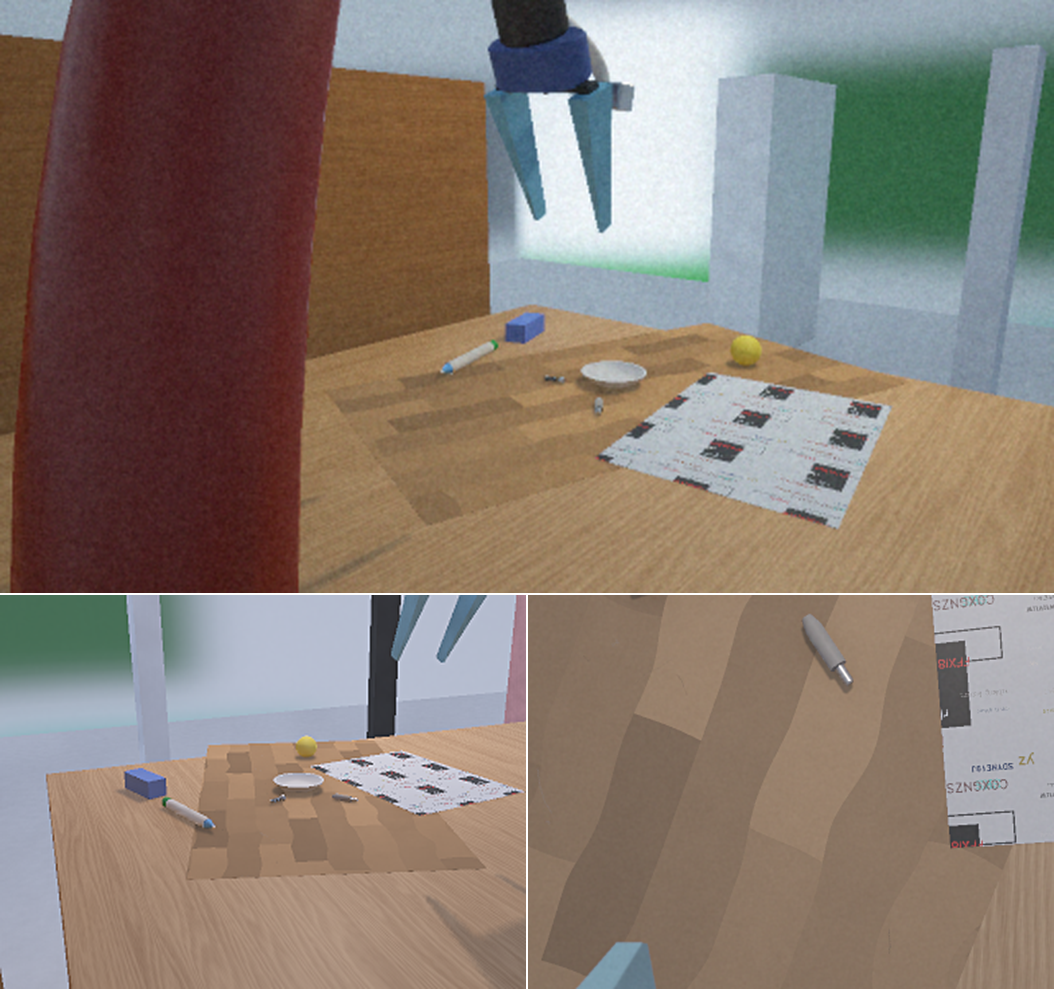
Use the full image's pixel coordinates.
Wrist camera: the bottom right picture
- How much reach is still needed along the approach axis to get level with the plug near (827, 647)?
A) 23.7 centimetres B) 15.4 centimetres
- A
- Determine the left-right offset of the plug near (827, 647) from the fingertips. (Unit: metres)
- Left: 0.019 metres.
